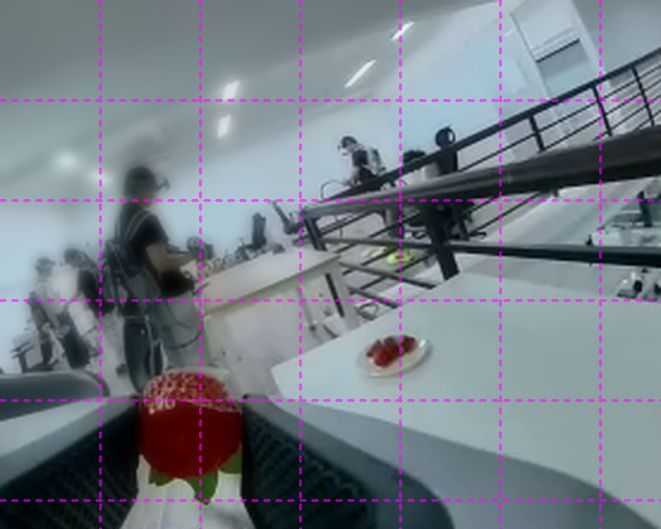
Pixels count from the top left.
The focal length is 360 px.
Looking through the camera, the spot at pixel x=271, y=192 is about 6.09 meters away.
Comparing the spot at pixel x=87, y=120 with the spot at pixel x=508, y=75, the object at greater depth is the spot at pixel x=508, y=75.
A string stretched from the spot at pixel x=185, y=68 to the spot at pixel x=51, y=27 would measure 1.16 meters.
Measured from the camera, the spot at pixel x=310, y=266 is 2.00 meters away.
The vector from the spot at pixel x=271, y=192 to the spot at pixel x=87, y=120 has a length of 4.09 meters.
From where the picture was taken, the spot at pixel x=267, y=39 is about 2.50 meters away.
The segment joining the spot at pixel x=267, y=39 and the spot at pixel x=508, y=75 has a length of 4.79 meters.
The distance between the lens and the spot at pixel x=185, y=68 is 2.30 meters.
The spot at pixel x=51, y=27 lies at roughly 1.82 meters from the camera.
